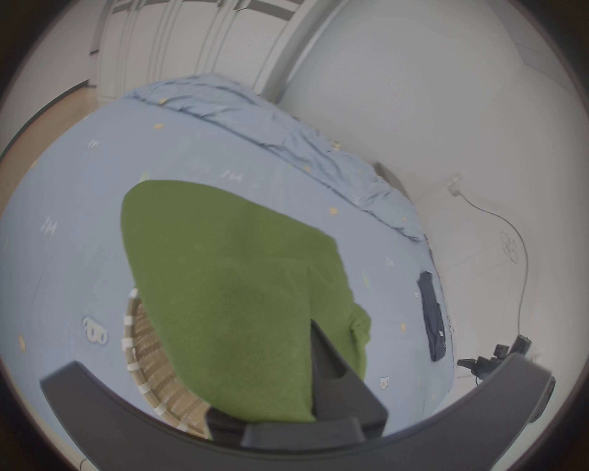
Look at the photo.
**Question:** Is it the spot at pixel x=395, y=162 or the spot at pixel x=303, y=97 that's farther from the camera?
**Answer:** spot at pixel x=395, y=162

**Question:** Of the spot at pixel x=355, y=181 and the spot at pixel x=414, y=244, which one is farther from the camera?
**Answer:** spot at pixel x=414, y=244

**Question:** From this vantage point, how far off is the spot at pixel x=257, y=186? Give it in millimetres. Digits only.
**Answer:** 393

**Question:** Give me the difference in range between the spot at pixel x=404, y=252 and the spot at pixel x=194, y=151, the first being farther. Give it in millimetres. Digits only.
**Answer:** 336

